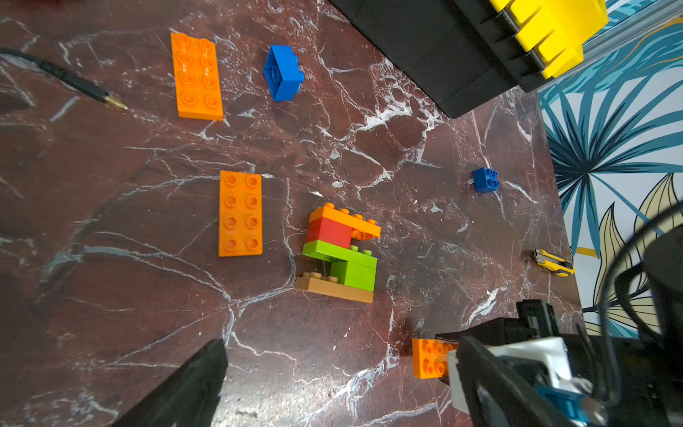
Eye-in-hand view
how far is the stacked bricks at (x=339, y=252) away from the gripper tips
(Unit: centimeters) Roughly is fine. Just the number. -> 11
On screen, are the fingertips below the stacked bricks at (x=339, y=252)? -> yes
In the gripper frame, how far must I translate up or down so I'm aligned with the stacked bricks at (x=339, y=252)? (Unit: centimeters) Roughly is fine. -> down: 3
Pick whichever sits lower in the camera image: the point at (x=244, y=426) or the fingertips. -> the point at (x=244, y=426)
